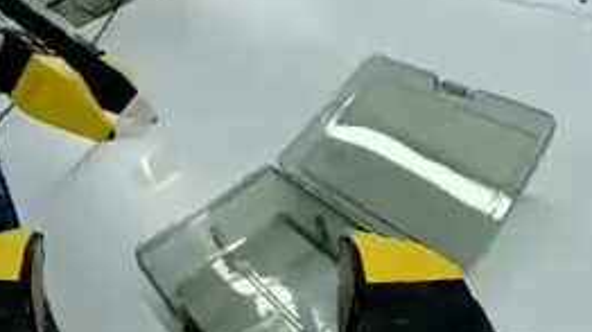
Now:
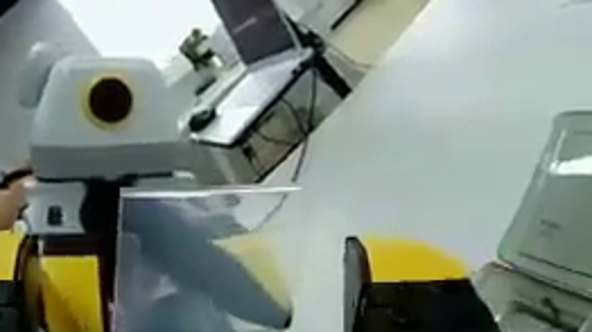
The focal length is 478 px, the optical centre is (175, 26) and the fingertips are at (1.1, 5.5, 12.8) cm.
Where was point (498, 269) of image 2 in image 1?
[275, 175]
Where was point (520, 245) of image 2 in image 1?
[302, 161]
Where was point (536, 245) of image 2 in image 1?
[318, 166]
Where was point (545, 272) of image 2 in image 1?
[323, 192]
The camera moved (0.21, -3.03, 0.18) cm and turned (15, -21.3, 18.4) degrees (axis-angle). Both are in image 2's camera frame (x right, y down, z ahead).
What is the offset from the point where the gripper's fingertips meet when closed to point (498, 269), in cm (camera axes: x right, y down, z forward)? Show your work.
In image 1: (275, 175)
Lens distortion: too large to triangulate
Depth by eye ≈ 23.2 cm
Right of the camera ≈ 21.4 cm
Down from the camera ≈ 16.2 cm
Offset = (right, down, depth) - fingertips = (21.4, 16.2, 23.2) - (1.1, 5.5, 12.8) = (20.3, 10.7, 10.4) cm
Between the fingers? no
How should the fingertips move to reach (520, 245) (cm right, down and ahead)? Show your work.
In image 1: (302, 161)
Lens distortion: too large to triangulate
Depth by eye ≈ 23.6 cm
Right of the camera ≈ 23.5 cm
Down from the camera ≈ 14.9 cm
Offset = (right, down, depth) - fingertips = (23.5, 14.9, 23.6) - (1.1, 5.5, 12.8) = (22.4, 9.4, 10.8) cm
Between the fingers? no
